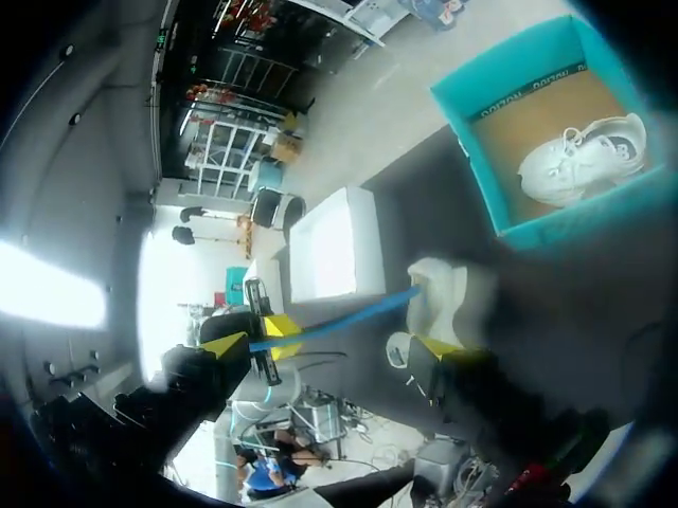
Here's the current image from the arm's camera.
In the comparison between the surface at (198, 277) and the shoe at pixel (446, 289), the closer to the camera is the shoe at pixel (446, 289).
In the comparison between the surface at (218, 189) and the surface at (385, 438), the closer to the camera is the surface at (385, 438).
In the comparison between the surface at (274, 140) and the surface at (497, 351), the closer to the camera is the surface at (497, 351).
